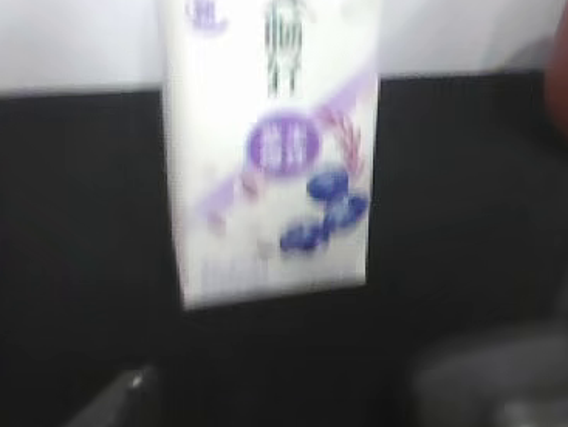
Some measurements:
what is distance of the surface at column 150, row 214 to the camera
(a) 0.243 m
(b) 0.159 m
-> a
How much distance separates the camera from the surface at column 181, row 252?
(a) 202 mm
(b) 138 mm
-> a
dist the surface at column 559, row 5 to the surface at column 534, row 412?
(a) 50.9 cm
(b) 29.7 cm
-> b
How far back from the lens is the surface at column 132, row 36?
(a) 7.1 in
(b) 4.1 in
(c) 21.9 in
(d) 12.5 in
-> d
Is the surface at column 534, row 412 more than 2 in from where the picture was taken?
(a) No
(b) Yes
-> b
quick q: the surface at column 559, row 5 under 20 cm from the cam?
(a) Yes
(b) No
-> b
